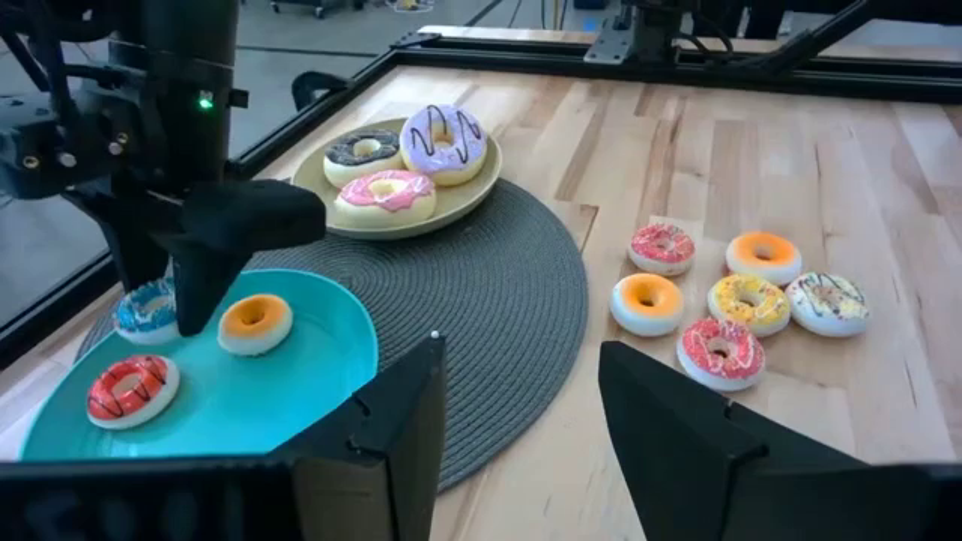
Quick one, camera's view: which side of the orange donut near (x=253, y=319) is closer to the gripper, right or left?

right

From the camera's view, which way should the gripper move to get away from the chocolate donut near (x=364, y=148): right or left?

right

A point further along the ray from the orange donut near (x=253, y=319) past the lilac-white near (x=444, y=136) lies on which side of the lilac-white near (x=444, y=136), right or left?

right

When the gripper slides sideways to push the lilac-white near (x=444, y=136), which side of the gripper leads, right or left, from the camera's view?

left

